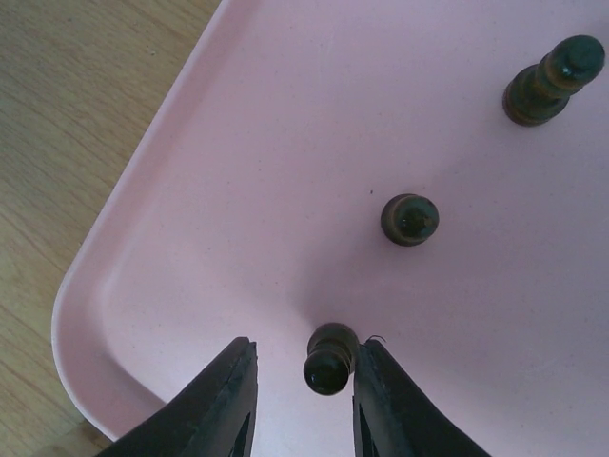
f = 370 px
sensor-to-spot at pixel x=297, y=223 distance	12 cm
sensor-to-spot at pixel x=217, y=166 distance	12 cm
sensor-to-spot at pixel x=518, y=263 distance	11 cm
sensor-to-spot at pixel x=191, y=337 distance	12 cm
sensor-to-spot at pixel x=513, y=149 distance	11 cm
